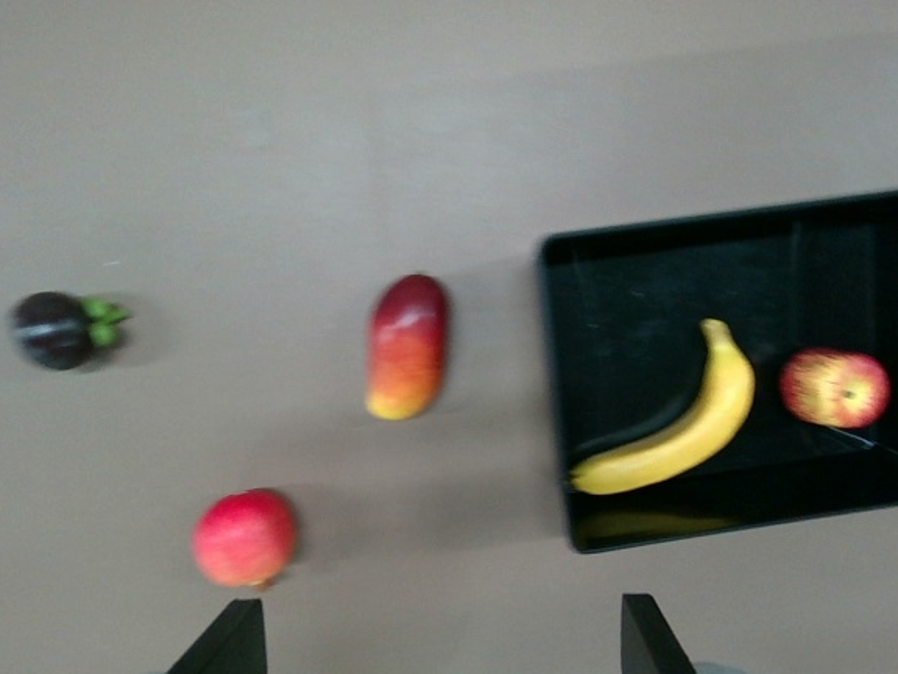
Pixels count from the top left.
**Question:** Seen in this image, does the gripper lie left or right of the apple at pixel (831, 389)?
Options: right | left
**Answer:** left

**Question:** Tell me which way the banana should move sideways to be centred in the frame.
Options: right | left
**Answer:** left

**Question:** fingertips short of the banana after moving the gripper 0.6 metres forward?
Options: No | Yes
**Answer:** No

